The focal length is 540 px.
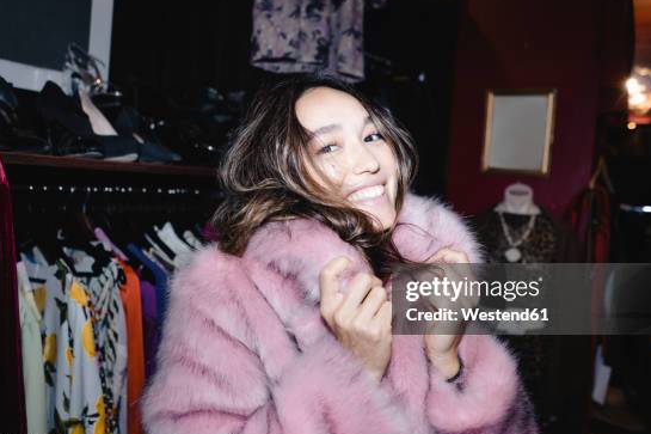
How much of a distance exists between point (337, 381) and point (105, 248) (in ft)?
2.74

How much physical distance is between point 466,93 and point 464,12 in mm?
406

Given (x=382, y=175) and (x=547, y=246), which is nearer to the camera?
(x=382, y=175)

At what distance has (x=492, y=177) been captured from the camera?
2634 mm

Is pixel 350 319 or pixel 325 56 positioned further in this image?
pixel 325 56

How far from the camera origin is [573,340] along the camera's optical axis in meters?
2.26

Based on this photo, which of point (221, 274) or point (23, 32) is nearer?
point (221, 274)

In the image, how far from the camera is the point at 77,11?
1.60m

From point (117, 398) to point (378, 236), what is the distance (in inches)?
30.8

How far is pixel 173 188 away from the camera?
177cm

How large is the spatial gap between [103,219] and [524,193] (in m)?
1.67

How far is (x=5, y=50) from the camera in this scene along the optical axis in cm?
145

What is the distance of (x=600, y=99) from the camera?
7.63 feet

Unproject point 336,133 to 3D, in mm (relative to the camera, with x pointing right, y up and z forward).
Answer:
(18, 140, 902)

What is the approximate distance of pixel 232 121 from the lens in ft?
5.67

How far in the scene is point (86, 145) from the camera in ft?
4.23

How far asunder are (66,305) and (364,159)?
75 centimetres

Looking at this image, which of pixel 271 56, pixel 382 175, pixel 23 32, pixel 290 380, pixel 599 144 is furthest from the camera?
pixel 599 144

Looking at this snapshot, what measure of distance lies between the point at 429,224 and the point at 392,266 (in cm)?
14

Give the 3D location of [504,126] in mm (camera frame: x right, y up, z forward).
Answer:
(864, 438, 2597)

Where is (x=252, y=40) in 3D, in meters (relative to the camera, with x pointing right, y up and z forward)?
(-0.26, 0.64, 1.95)

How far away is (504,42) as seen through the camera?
2584mm

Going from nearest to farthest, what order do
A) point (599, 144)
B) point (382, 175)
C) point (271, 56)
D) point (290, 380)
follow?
point (290, 380), point (382, 175), point (271, 56), point (599, 144)
